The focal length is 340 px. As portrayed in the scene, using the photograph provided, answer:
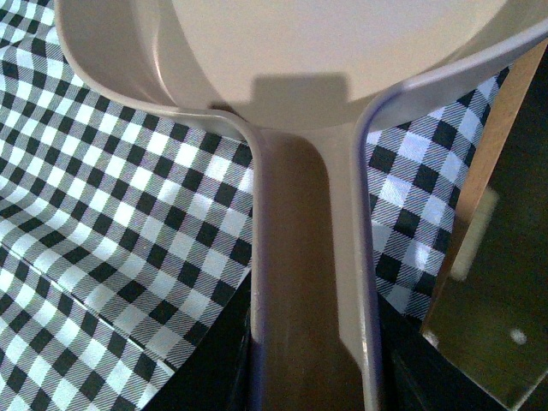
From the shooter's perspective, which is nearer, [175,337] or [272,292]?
[272,292]

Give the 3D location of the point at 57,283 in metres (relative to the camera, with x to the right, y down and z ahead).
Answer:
(-0.110, 0.037, 0.172)

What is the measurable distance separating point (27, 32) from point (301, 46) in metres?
0.219

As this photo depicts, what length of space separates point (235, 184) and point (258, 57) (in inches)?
2.63

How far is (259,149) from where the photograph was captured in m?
0.089

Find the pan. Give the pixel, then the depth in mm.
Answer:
(326,50), 164 mm

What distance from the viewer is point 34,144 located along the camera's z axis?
0.223m

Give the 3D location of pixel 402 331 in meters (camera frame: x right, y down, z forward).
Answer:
(0.029, 0.028, 0.078)

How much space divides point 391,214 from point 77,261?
0.159m

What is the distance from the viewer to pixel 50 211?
20.5 cm

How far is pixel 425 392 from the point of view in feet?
0.202

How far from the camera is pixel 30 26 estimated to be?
9.94 inches

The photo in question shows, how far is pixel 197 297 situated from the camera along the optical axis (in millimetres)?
160

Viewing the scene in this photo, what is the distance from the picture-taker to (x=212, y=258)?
16.3cm

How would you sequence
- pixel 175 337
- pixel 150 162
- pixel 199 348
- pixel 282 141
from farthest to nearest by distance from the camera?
pixel 150 162
pixel 175 337
pixel 282 141
pixel 199 348

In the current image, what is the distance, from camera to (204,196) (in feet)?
0.568

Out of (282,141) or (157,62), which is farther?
(157,62)

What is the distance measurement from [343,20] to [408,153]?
0.073 m
